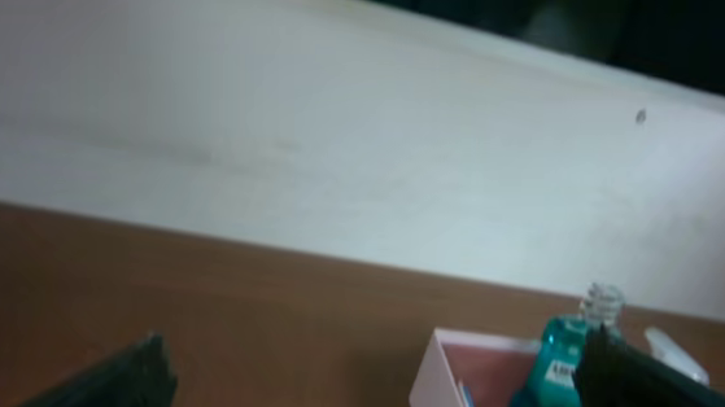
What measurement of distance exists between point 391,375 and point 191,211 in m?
0.388

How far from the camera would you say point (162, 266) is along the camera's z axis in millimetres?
565

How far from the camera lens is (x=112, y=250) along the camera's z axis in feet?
1.871

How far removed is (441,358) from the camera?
390 mm

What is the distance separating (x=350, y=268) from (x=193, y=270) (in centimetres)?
23.1

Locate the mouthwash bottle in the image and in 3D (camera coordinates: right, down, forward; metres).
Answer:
[558, 368], at (0.193, 0.163, 0.405)

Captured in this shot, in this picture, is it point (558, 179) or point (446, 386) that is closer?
point (446, 386)

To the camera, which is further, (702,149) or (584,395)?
(702,149)

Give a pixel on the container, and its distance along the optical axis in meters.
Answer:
(431, 376), 0.409 meters

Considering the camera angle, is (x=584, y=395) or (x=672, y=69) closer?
(x=584, y=395)

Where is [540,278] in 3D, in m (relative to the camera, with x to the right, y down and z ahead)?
(0.320, 0.134, 0.743)

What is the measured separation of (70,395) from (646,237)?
0.861 metres

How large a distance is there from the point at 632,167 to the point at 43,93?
880mm

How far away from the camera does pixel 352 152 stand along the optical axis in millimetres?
633

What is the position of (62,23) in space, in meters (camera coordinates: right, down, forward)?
(-0.380, -0.228, 0.546)

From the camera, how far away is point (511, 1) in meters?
0.601

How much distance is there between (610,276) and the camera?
75.2 cm

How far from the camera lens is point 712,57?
64.9 centimetres

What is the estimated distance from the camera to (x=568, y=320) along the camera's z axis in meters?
0.400
